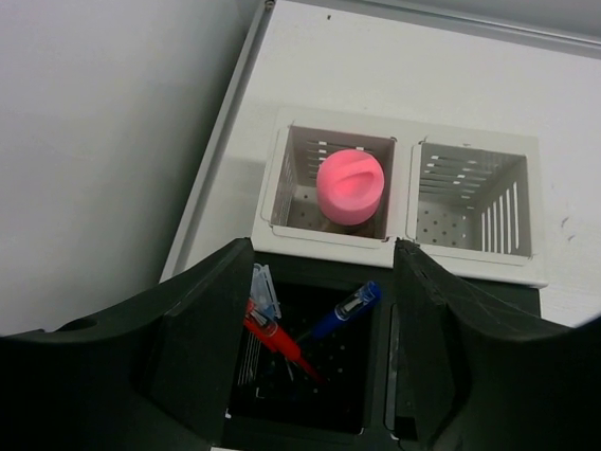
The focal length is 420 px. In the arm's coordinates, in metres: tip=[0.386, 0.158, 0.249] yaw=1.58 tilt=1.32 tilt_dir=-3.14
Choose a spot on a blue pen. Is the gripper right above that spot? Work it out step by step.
Blue pen: at (346, 310)
Going straight down, the gripper lands at: (324, 313)
Offset right in the picture: about 0.014 m
Offset up in the picture: about -0.001 m
Picture right, in the arm's axes = (cos(yaw), sin(yaw)) = (cos(1.58), sin(1.58)) = (-0.009, 1.000)
Picture up, in the arm's axes = (-sin(yaw), cos(yaw)) = (-1.000, -0.009)
Move = offset right * picture right + offset up * picture up = 0.014 * (-0.009, 1.000) + (-0.001) * (-1.000, -0.009) = (0.001, 0.014) m
Goal = tip + move = (0.386, 0.158) + (0.001, 0.014) = (0.387, 0.172) m
Length of the move = sqrt(0.001^2 + 0.014^2) = 0.014 m
Lined up (within 0.02 m)? 0.014 < 0.02, so yes
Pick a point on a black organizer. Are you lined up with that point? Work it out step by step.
Black organizer: at (379, 365)
Going straight down, the gripper lands at: (324, 313)
Offset right in the picture: about 0.032 m
Offset up in the picture: about -0.032 m
Picture right, in the arm's axes = (cos(yaw), sin(yaw)) = (cos(1.58), sin(1.58)) = (-0.009, 1.000)
Picture up, in the arm's axes = (-sin(yaw), cos(yaw)) = (-1.000, -0.009)
Move = offset right * picture right + offset up * picture up = 0.032 * (-0.009, 1.000) + (-0.032) * (-1.000, -0.009) = (0.032, 0.032) m
Goal = tip + move = (0.386, 0.158) + (0.032, 0.032) = (0.418, 0.190) m
Length of the move = sqrt(0.032^2 + 0.032^2) = 0.045 m
Lined up (within 0.02 m)? 0.045 >= 0.02, so no
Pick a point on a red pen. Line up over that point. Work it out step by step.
Red pen: at (273, 338)
Going straight down, the gripper lands at: (324, 313)
Offset right in the picture: about -0.029 m
Offset up in the picture: about -0.016 m
Picture right, in the arm's axes = (cos(yaw), sin(yaw)) = (cos(1.58), sin(1.58)) = (-0.009, 1.000)
Picture up, in the arm's axes = (-sin(yaw), cos(yaw)) = (-1.000, -0.009)
Move = offset right * picture right + offset up * picture up = -0.029 * (-0.009, 1.000) + (-0.016) * (-1.000, -0.009) = (0.016, -0.029) m
Goal = tip + move = (0.386, 0.158) + (0.016, -0.029) = (0.402, 0.129) m
Length of the move = sqrt(0.016^2 + (-0.029)^2) = 0.033 m
Lined up already (within 0.02 m)? 0.033 >= 0.02, so no
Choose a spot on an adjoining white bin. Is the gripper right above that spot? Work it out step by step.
Adjoining white bin: at (477, 259)
Going straight down, the gripper lands at: (324, 313)
Offset right in the picture: about 0.096 m
Offset up in the picture: about 0.028 m
Picture right, in the arm's axes = (cos(yaw), sin(yaw)) = (cos(1.58), sin(1.58)) = (-0.009, 1.000)
Picture up, in the arm's axes = (-sin(yaw), cos(yaw)) = (-1.000, -0.009)
Move = offset right * picture right + offset up * picture up = 0.096 * (-0.009, 1.000) + 0.028 * (-1.000, -0.009) = (-0.029, 0.096) m
Goal = tip + move = (0.386, 0.158) + (-0.029, 0.096) = (0.357, 0.254) m
Length of the move = sqrt((-0.029)^2 + 0.096^2) = 0.100 m
Lined up (within 0.02 m)? 0.100 >= 0.02, so no
